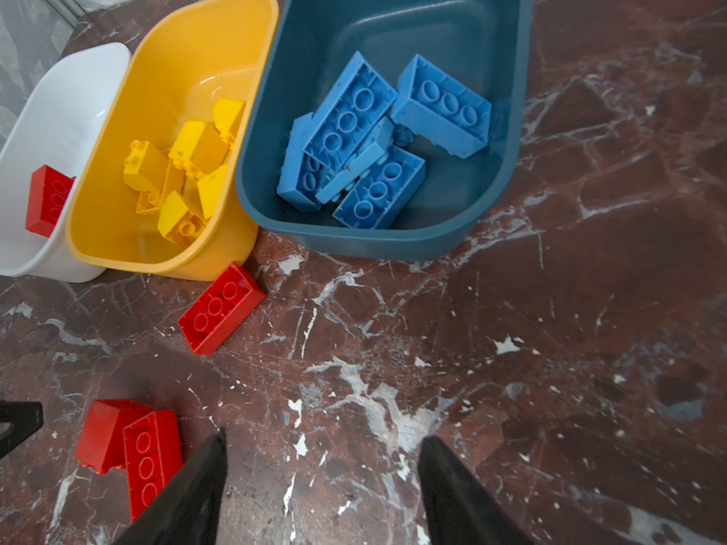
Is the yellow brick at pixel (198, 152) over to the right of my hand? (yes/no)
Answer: no
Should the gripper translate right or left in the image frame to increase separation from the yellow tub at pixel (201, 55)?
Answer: right
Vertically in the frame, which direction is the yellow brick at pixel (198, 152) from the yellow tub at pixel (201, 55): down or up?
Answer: down
